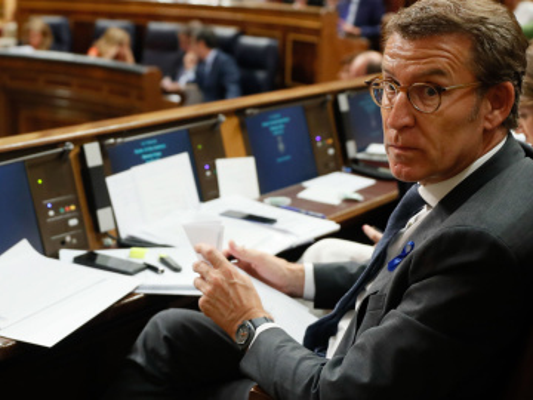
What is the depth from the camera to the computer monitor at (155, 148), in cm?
245.3
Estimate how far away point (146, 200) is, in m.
2.30
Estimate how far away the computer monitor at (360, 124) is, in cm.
317.0
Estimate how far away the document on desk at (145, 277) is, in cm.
187.0
